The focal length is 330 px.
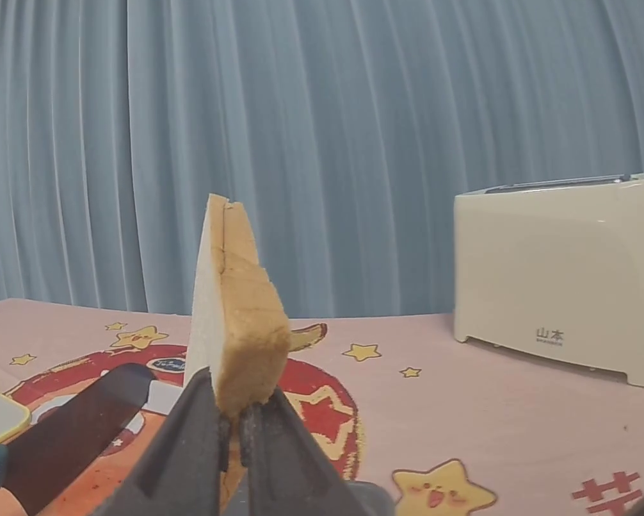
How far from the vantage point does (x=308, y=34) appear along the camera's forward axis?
83.5 cm

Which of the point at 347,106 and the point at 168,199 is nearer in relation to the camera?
the point at 347,106

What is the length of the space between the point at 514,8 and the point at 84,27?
1540mm

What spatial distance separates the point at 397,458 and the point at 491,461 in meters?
0.061

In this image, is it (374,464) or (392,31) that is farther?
(392,31)

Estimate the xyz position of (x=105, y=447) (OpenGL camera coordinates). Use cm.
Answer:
(-15.1, -15.2, -20.4)

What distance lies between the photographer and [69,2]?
35.66 inches

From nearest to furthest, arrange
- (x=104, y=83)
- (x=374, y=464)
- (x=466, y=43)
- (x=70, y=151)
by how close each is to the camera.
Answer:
(x=374, y=464) < (x=466, y=43) < (x=104, y=83) < (x=70, y=151)

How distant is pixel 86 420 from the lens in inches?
7.15

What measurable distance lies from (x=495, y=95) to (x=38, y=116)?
175.3 cm

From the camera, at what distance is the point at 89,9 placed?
89.4 centimetres

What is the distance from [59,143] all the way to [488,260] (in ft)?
4.885

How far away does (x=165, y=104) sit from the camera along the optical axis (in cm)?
95.9

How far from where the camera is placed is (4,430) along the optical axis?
18.9 centimetres

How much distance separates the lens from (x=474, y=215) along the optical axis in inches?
12.95

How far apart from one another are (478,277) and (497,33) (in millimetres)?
837

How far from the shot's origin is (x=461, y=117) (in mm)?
830

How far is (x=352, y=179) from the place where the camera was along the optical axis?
904mm

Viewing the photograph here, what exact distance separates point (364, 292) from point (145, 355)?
2.236 ft

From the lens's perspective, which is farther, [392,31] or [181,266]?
[181,266]

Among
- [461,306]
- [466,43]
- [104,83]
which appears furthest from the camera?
[104,83]

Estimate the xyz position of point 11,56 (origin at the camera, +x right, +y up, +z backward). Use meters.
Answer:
(-1.515, 0.979, -0.990)

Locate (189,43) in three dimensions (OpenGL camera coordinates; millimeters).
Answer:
(-408, 697, -879)
